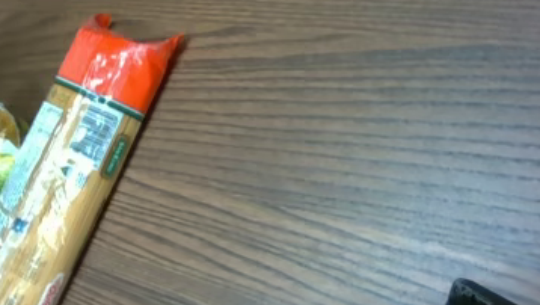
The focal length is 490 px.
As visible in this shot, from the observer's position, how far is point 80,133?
32.9cm

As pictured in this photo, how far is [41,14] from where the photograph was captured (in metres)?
0.42

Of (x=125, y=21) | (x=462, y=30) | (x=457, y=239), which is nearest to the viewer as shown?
(x=457, y=239)

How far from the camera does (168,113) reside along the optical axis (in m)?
0.35

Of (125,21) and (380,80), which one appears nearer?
(380,80)

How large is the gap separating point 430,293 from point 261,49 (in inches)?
7.29

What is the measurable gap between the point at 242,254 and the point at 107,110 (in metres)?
0.14

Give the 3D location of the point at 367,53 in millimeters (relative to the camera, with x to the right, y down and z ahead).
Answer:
(61, -63, 321)

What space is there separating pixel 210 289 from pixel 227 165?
3.14 inches

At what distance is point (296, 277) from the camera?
0.30m

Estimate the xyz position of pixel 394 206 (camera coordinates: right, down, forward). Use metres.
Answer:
(0.069, 0.030, 0.292)

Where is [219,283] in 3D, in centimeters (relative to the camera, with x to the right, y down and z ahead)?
(-3.2, 8.2, 31.0)

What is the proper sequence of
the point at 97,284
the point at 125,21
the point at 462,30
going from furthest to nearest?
the point at 125,21, the point at 97,284, the point at 462,30

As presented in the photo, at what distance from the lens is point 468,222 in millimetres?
279

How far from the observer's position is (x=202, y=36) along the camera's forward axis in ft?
1.19

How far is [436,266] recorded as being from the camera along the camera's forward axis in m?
0.28

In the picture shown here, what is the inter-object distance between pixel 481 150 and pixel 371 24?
10.3 centimetres

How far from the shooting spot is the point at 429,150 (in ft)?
0.97

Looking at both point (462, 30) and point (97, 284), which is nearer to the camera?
point (462, 30)

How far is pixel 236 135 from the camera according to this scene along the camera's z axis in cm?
33.2

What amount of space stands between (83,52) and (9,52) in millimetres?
134

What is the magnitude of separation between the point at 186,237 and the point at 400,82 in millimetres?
168

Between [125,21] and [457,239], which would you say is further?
[125,21]
